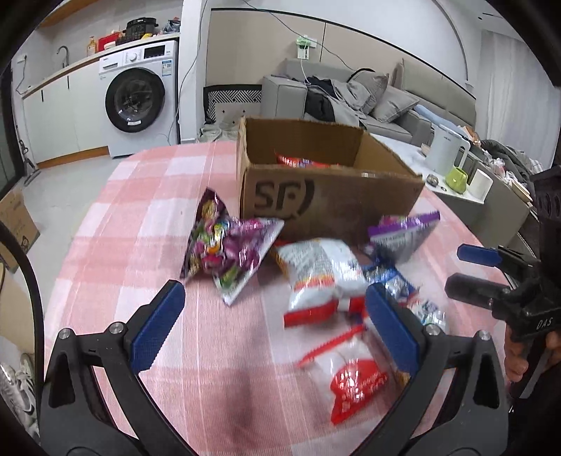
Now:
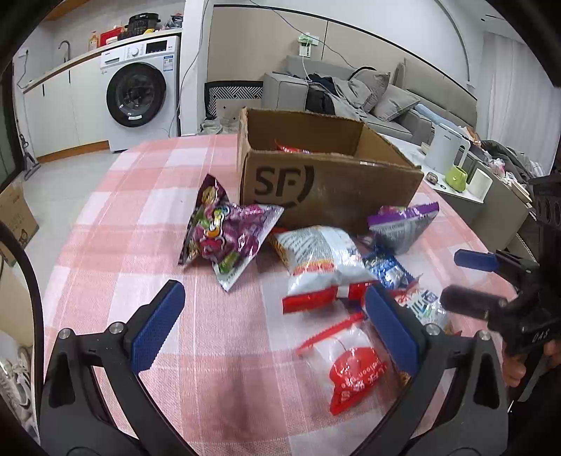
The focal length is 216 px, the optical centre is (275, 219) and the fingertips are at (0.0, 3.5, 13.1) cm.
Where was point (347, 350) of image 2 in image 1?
[347, 362]
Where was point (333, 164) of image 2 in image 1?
[333, 177]
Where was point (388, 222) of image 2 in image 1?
[389, 233]
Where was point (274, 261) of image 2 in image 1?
[275, 274]
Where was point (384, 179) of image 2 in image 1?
[385, 189]
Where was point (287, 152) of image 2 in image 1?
[287, 165]
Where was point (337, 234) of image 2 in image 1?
[338, 247]
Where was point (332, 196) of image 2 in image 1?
[332, 208]
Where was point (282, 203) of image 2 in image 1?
[282, 216]
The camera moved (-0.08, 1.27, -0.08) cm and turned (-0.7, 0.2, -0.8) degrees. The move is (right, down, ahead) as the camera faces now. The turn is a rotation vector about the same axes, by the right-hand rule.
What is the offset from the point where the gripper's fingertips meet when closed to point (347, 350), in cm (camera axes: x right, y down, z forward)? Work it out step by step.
In image 1: (347, 362)
Lens distortion: too large to triangulate
Depth ≈ 14.9 cm
Right of the camera ≈ 6.0 cm
Down from the camera ≈ 10.9 cm
From the fingertips = (right, down, depth) − fingertips = (6.0, 10.9, 14.9) − (0.0, 3.5, 13.1) = (6.0, 7.4, 1.8) cm
Between the fingers? no
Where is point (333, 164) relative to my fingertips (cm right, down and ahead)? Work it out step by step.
In image 1: (333, 177)
Lens distortion: too large to triangulate
Depth ≈ 21.9 cm
Right of the camera ≈ 6.1 cm
Down from the camera ≈ -5.9 cm
From the fingertips = (right, down, depth) − fingertips = (6.1, -5.9, 21.9) − (0.0, 3.5, 13.1) = (6.1, -9.4, 8.8) cm
Between the fingers? no
